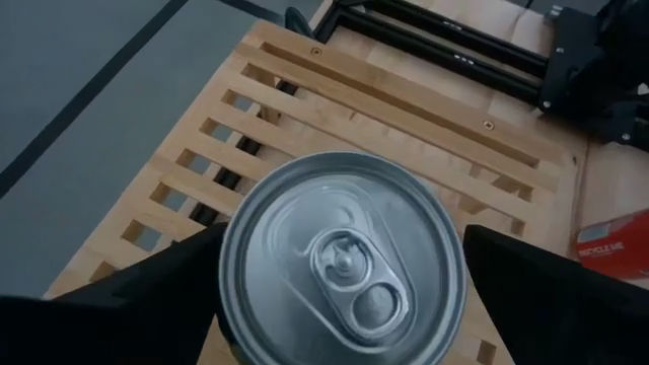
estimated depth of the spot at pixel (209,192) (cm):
20.4
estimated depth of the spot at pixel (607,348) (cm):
6.1
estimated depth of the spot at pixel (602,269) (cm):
35.7
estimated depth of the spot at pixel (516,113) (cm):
45.6
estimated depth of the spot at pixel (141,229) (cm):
19.6
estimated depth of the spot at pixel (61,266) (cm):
108.2
